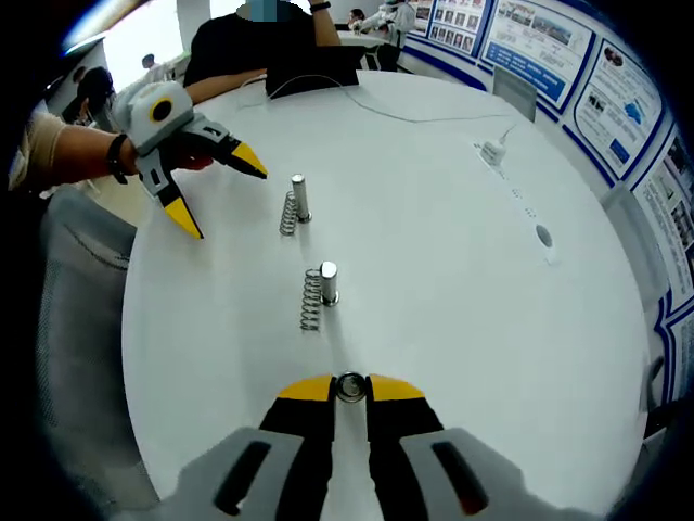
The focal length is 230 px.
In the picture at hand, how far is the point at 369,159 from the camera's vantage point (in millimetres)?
291

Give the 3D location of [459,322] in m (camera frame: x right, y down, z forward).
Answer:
(0.103, 0.053, 0.196)

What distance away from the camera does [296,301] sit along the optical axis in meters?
0.196

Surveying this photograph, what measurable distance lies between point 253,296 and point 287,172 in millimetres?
168

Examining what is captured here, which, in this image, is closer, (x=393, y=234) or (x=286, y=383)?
(x=286, y=383)

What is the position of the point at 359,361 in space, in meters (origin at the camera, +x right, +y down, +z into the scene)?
(0.007, 0.077, 0.176)

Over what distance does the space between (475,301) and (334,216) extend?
0.173 m

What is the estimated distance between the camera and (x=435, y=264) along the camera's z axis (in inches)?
8.76

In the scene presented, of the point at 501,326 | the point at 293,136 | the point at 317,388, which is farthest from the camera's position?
the point at 293,136

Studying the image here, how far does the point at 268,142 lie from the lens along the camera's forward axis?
0.302m

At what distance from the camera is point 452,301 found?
205 mm

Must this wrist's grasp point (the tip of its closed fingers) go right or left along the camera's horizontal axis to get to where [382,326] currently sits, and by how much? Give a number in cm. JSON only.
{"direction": "right", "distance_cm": 2.3}

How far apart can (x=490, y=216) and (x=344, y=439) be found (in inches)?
12.08

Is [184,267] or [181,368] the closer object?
[181,368]

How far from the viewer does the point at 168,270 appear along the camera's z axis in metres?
0.197

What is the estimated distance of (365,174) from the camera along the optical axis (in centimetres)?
27.5

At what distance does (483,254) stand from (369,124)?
284 millimetres

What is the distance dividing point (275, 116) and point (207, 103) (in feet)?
0.994

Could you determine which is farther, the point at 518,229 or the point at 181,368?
the point at 518,229

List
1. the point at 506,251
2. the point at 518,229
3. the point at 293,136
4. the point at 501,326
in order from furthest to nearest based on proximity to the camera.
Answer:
the point at 293,136 → the point at 518,229 → the point at 506,251 → the point at 501,326

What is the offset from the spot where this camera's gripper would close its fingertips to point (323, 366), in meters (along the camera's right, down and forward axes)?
(-0.026, 0.018, 0.047)

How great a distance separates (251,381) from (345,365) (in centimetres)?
8.1

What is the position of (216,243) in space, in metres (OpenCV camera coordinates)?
(-0.146, -0.026, 0.216)

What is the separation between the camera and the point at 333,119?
341 millimetres

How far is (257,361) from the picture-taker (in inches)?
6.65

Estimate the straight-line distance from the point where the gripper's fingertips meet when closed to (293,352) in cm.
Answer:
7.3

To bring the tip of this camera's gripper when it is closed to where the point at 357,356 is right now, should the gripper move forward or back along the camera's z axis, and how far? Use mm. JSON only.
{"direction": "forward", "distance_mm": 53}
